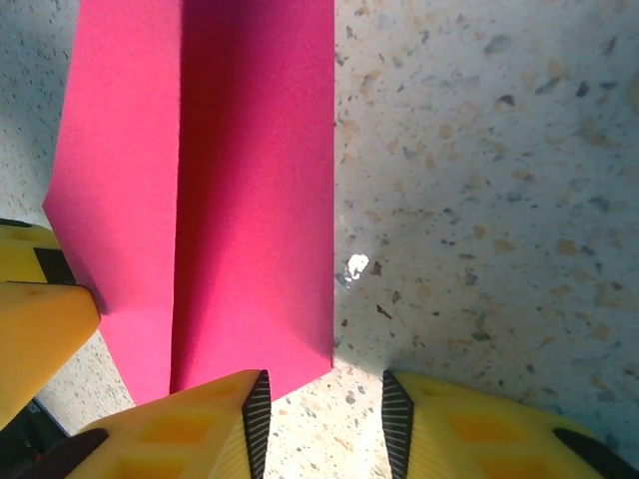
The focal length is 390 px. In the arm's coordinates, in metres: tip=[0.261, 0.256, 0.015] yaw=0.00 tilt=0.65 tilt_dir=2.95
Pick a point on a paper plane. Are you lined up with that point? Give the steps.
Paper plane: at (231, 200)
Spot straight below the gripper: (346, 369)
Offset right in the picture ~ -0.034 m
Offset up in the picture ~ 0.040 m
Picture right, in the arm's axes = (cos(yaw), sin(yaw)) = (cos(0.00), sin(0.00)) = (1.000, 0.000)
Picture up, in the arm's axes = (-sin(yaw), cos(yaw)) = (0.000, 1.000)
Move = offset right * picture right + offset up * picture up = -0.034 * (1.000, 0.000) + 0.040 * (0.000, 1.000) = (-0.034, 0.040) m
Target = tip + move = (0.261, 0.256) + (-0.034, 0.040) = (0.227, 0.296) m
Length of the move = sqrt((-0.034)**2 + 0.040**2) = 0.052 m
Lined up (within 0.02 m)? 0.052 >= 0.02, so no
